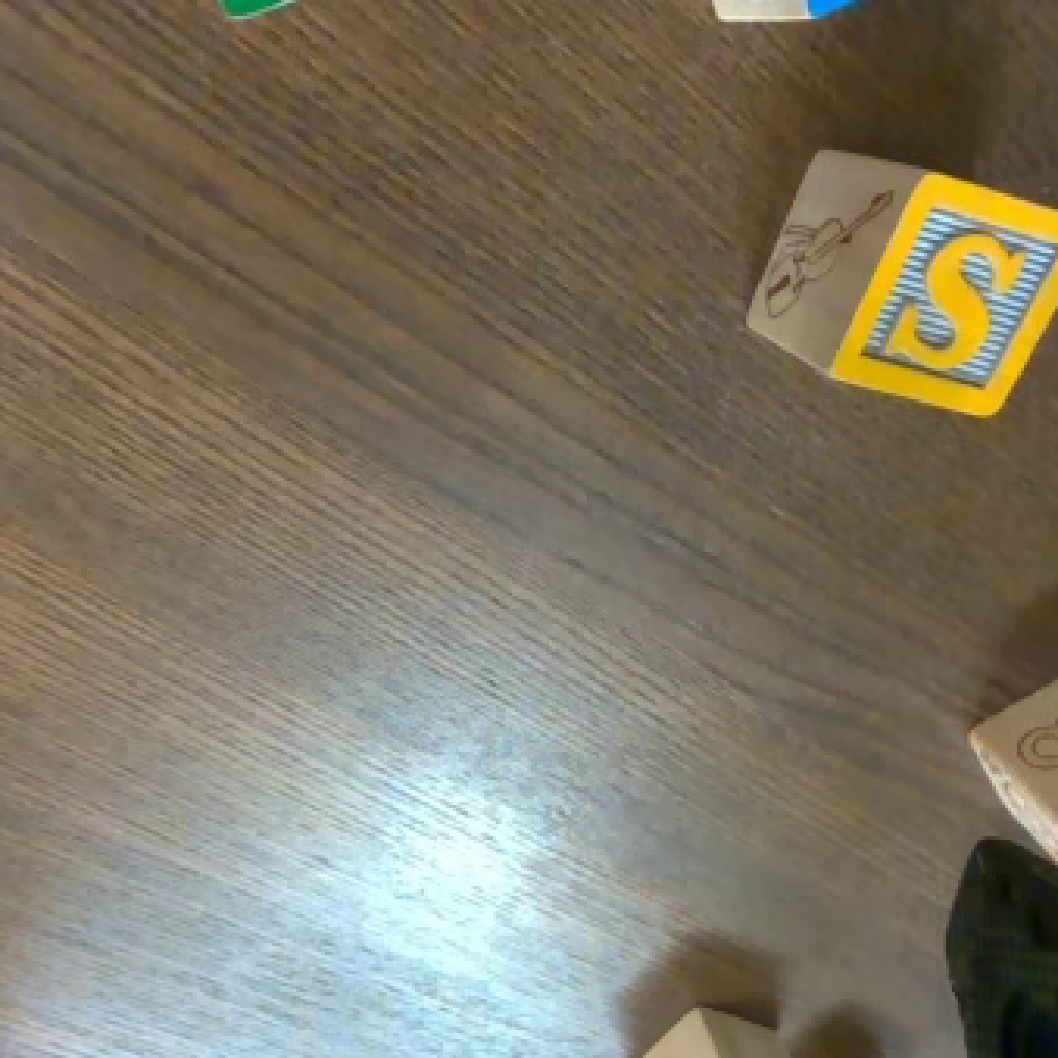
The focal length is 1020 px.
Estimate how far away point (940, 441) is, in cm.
19.0
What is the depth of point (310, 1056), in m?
0.257
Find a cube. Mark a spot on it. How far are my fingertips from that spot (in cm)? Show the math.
Where the fingertips would meet: at (378, 922), depth: about 9.5 cm
Cube: at (925, 266), depth: about 14.3 cm
Ahead = object depth - fingertip depth = 14.3 - 9.5 = 4.8 cm
Right of the fingertips: about 7.7 cm
Down from the fingertips: about -7.6 cm
Straight-line distance = sqrt(ahead^2 + right^2 + down^2) = sqrt(4.8^2 + 7.7^2 + (-7.6)^2) = 11.8 cm
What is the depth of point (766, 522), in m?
0.195
